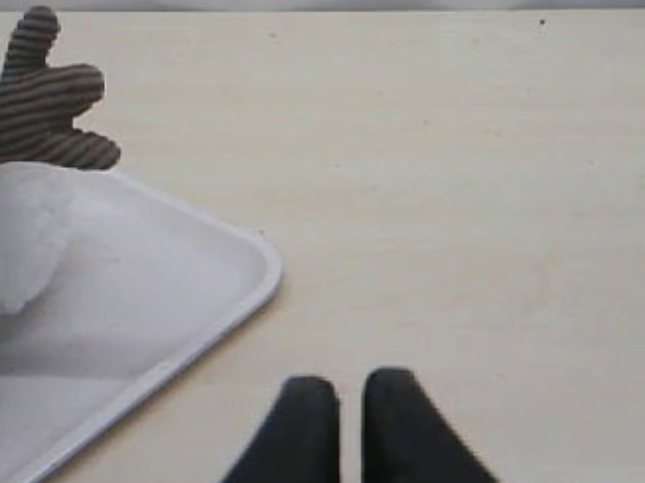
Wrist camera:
Prompt: What's the z-distance of the surface at x=434, y=221 from the camera? I need it in cm. Number only.
Response: 46.9

Prompt: What's the z-distance of the surface at x=452, y=138 from the camera? I need it in cm. Number only.
Response: 53.4

Prompt: What's the z-distance of the surface at x=626, y=448 from the camera? I need it in cm. Number only.
Response: 35.5

Prompt: What's the z-distance of the surface at x=375, y=26 from the camera? I need it in cm. Number only.
Response: 65.7

Prompt: What's the z-distance of the surface at x=407, y=280 from the camera? I need it in cm. Number only.
Response: 43.3

Prompt: What's the z-distance of the surface at x=517, y=294 from the camera? I need it in cm. Number only.
Response: 42.5

